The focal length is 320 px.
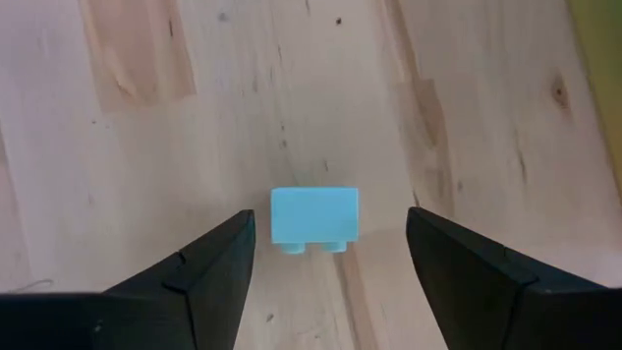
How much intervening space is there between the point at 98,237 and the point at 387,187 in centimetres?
13.2

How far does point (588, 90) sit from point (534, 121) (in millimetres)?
33

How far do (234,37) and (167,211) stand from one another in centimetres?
8.5

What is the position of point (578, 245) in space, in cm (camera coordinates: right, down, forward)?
(13.0, 3.4, 15.6)

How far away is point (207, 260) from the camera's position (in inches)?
2.75

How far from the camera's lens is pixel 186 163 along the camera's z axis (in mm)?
144

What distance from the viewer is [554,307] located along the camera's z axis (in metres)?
0.054

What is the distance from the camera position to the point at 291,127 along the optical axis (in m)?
0.148

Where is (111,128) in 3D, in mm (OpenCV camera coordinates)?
(-90, -21, 142)

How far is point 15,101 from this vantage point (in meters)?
0.139

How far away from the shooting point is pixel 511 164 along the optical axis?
0.155 metres

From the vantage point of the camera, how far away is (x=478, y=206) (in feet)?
0.501

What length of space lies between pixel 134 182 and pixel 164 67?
0.054m

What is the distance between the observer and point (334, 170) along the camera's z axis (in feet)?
0.487
